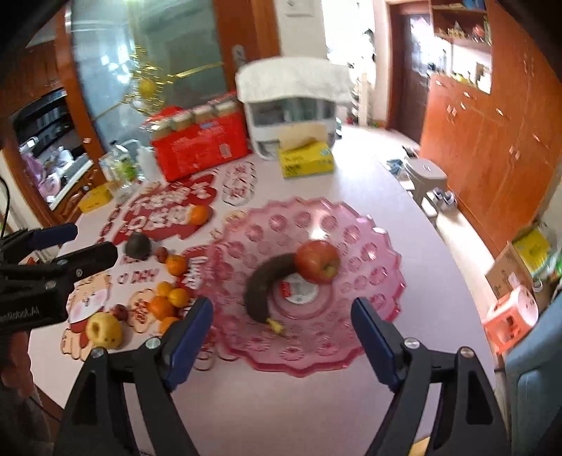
The apple at pixel x=317, y=259: how wide? Report lengths in mm. Roughly is fine. Write numbers in words.
Answer:
Sixty-three millimetres
Between the apple at pixel x=317, y=259 and the pink plate at pixel x=320, y=339, what's closest to the camera?
Answer:
The pink plate
